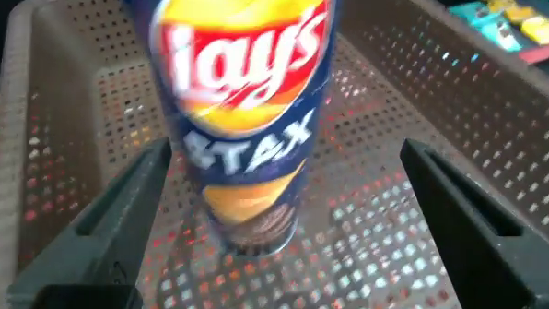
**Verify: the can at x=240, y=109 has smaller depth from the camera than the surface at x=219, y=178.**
yes

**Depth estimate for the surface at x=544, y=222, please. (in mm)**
around 227 mm

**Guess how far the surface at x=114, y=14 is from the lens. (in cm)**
around 29.6 cm

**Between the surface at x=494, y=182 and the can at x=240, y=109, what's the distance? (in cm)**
around 25.3 cm

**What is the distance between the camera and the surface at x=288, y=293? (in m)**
around 0.205 m

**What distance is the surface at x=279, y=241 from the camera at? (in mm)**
around 198 mm

